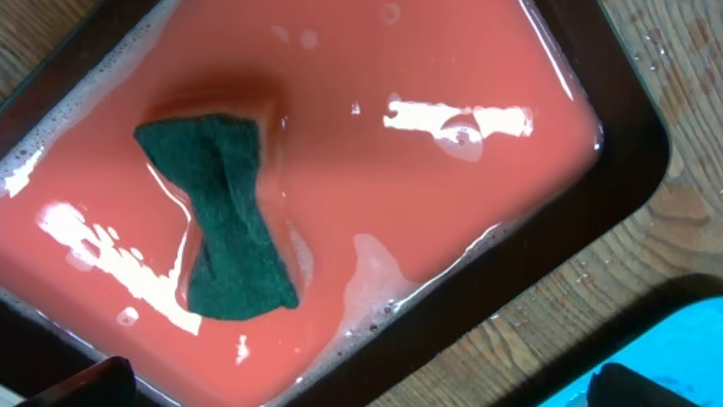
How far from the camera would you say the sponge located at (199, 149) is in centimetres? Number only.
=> 17.0
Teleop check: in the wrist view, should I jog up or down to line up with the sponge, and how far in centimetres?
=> 2.0 up
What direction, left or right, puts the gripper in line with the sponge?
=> left
